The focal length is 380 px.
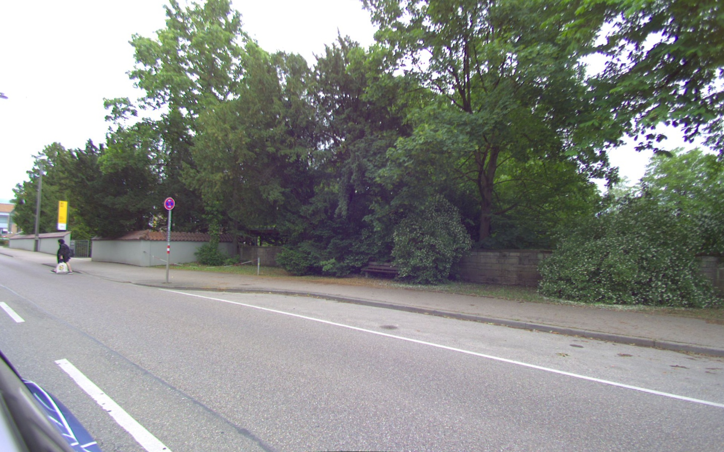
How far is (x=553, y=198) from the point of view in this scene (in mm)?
16586

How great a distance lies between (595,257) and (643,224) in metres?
1.29

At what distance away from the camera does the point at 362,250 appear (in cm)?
1598

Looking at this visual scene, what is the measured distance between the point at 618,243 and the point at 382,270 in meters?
8.20

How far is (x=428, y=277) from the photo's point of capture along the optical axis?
42.8 ft

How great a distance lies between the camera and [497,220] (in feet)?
49.8

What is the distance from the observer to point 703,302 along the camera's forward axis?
884cm

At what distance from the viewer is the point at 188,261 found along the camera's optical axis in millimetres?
22997

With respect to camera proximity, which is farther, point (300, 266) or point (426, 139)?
point (300, 266)

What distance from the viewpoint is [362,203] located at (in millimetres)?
15539

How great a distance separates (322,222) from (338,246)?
205 cm

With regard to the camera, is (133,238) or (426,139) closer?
(426,139)

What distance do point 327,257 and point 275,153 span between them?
5072mm

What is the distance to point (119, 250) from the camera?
909 inches

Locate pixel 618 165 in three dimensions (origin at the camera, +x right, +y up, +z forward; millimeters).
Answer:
(10035, 2216, 14423)

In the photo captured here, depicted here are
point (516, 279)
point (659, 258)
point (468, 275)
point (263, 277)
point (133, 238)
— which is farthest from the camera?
point (133, 238)

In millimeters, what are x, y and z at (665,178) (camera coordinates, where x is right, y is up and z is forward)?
(39538, 5747, 48151)

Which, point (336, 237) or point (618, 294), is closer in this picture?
point (618, 294)

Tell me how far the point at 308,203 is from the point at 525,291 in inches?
399

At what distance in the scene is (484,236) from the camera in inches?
601

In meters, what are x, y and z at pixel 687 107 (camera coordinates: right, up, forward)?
(6.09, 2.10, 6.93)

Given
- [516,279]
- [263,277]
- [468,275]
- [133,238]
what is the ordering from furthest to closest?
[133,238], [263,277], [468,275], [516,279]

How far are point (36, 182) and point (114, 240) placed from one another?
3493 centimetres
